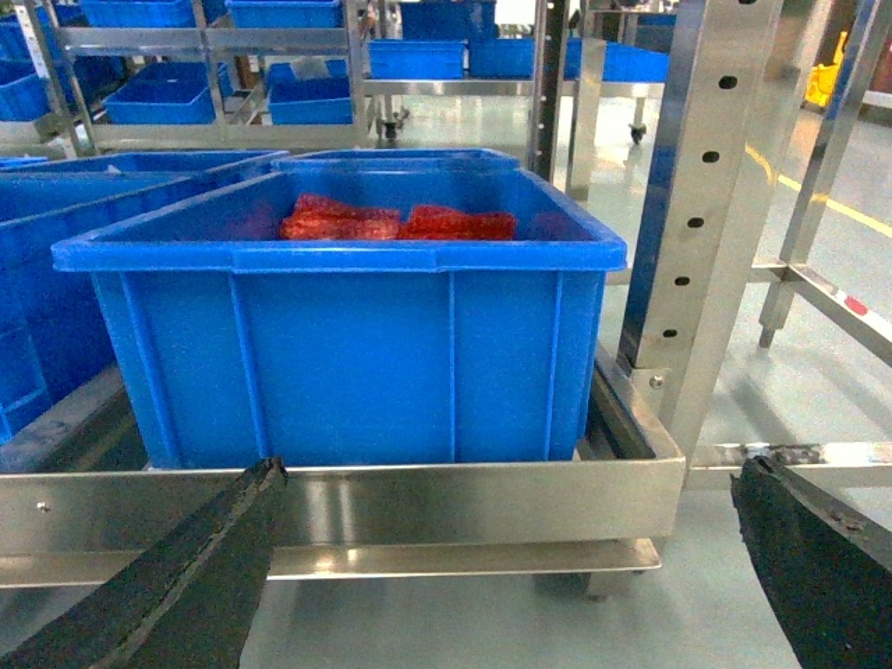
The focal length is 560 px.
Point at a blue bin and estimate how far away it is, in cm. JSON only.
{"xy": [304, 351], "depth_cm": 36.4}
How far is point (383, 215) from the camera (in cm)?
74.4
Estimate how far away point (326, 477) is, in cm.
38.0
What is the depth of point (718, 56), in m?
0.369
